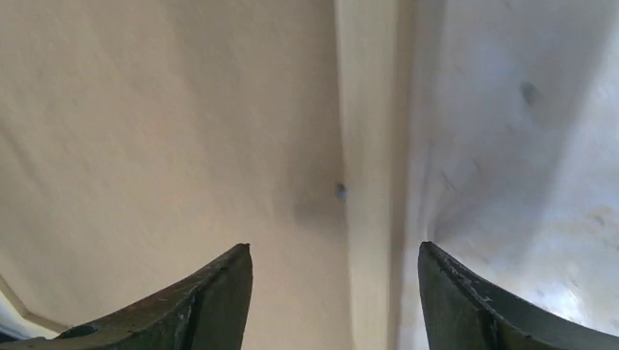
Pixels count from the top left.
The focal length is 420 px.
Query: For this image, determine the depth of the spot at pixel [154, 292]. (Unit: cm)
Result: ~25.5 centimetres
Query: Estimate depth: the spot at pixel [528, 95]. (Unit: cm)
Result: ~10.6 centimetres
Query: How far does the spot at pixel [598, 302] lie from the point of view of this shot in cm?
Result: ~12.9 centimetres
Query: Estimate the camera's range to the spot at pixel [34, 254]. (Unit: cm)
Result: ~30.0 centimetres
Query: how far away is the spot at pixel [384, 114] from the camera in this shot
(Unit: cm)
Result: ~12.5 centimetres
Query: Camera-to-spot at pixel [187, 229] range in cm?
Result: ~20.6 centimetres
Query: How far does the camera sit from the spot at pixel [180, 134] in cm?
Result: ~17.3 centimetres
